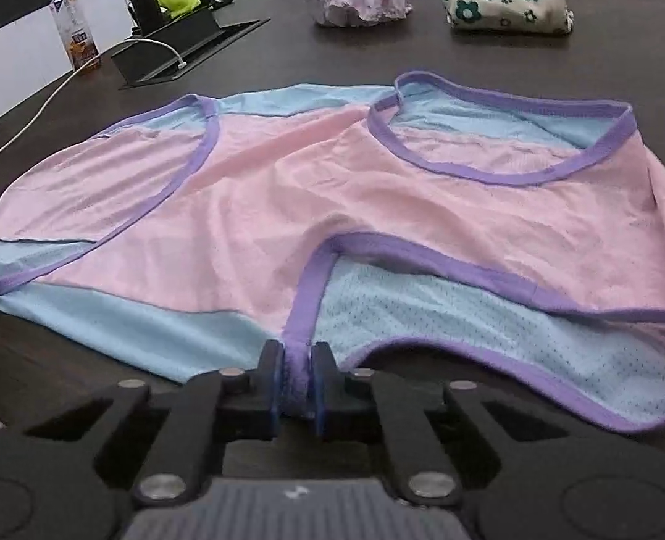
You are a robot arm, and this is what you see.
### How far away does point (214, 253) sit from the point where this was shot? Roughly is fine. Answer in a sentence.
Point (214, 253) lies at roughly 0.23 m from the camera.

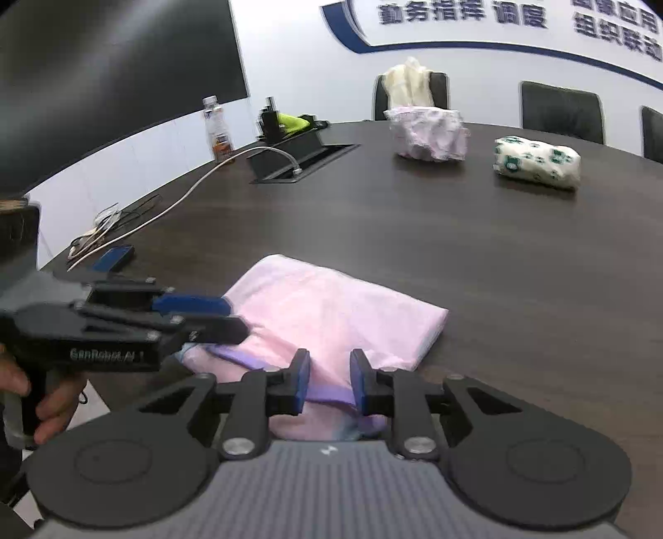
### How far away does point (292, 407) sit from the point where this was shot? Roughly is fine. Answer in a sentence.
Point (292, 407) lies at roughly 0.09 m from the camera.

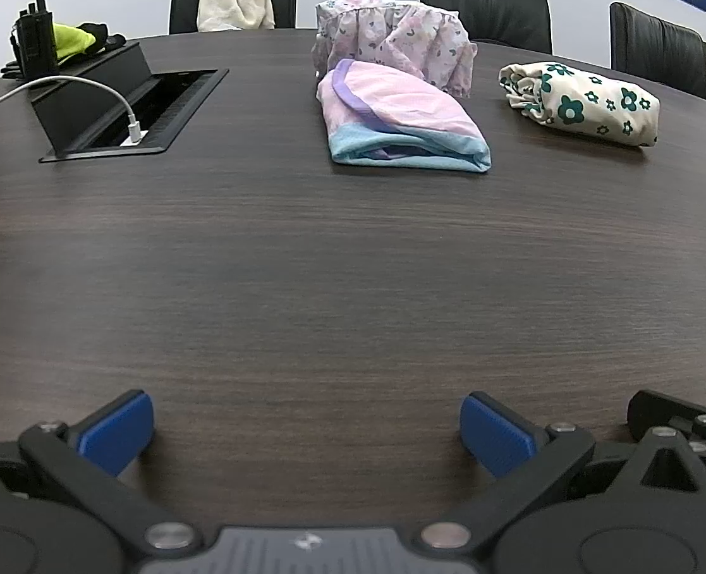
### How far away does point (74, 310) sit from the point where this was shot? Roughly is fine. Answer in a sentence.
Point (74, 310) lies at roughly 0.19 m from the camera.

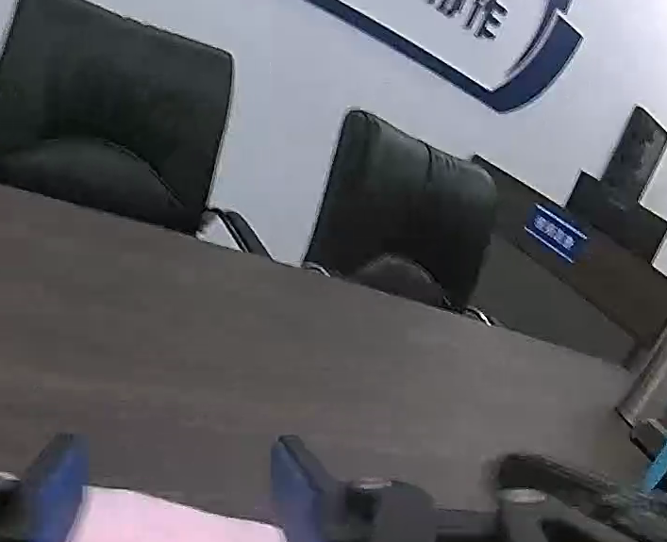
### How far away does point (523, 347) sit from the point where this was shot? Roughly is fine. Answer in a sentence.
Point (523, 347) lies at roughly 1.15 m from the camera.

